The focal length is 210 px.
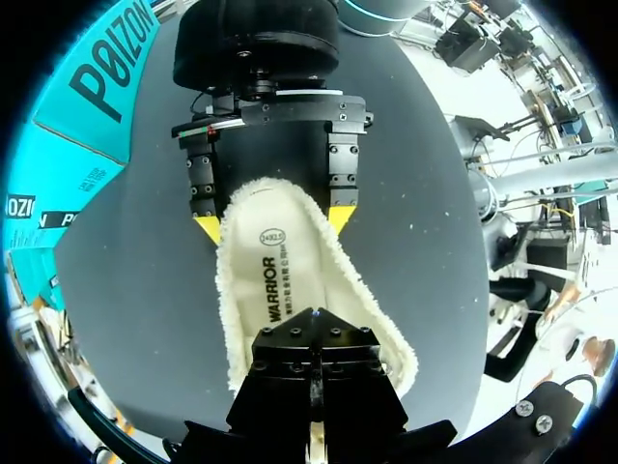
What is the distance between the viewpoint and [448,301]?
188 millimetres

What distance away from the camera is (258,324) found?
137mm

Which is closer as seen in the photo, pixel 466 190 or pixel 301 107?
pixel 301 107

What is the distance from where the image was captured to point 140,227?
0.503 ft

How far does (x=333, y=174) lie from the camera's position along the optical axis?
0.13 meters

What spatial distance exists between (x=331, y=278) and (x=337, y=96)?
0.385ft

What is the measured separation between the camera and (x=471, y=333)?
19.6 centimetres

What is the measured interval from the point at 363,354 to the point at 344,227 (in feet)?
0.39

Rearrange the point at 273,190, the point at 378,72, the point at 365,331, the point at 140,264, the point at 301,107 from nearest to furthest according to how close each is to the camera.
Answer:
the point at 365,331, the point at 301,107, the point at 273,190, the point at 140,264, the point at 378,72

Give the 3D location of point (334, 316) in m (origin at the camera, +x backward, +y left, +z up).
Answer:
(-0.096, -0.011, -0.039)

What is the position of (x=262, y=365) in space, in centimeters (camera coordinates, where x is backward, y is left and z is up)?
(-6.5, 2.0, -4.9)

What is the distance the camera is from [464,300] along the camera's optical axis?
0.627 ft

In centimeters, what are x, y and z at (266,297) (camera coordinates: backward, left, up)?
(-13.9, 3.4, -4.3)

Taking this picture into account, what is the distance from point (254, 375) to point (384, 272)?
147mm

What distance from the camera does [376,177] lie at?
177 mm

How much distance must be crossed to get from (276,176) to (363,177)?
0.253 ft

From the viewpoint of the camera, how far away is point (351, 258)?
174mm

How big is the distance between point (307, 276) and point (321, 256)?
1.8 centimetres

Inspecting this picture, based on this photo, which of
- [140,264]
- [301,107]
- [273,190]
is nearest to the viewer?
[301,107]

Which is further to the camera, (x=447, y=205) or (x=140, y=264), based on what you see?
(x=447, y=205)

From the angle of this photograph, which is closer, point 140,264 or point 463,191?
point 140,264

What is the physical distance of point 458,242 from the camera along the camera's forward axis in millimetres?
188

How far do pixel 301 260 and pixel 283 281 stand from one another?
0.02 metres
